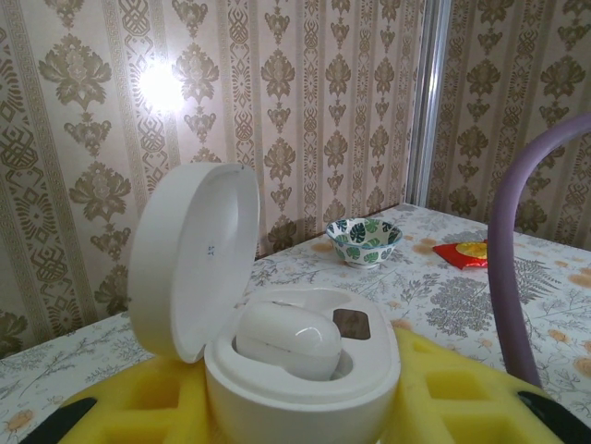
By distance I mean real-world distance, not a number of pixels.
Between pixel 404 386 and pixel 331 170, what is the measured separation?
0.661 meters

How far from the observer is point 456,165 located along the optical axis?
0.838 meters

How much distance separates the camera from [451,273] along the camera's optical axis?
56.7 cm

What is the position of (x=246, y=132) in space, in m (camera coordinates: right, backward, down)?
(-0.081, -0.555, -0.138)

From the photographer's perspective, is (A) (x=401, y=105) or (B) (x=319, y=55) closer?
(B) (x=319, y=55)

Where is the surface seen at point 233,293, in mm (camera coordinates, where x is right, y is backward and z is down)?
(-18, -100, 20)

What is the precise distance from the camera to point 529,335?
0.428 m

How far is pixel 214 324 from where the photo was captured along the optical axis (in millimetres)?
81

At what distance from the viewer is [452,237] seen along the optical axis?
2.297 feet

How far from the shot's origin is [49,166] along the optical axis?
394 mm

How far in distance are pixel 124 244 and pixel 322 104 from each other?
40.5 cm

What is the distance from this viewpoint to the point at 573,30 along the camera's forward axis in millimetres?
628

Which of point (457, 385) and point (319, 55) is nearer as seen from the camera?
point (457, 385)

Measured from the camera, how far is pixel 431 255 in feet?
2.057

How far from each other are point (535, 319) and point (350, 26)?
55.3 cm

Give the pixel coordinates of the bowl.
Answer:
[363,240]

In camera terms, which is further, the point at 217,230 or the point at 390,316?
the point at 390,316

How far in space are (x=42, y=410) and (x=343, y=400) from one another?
39.5 centimetres
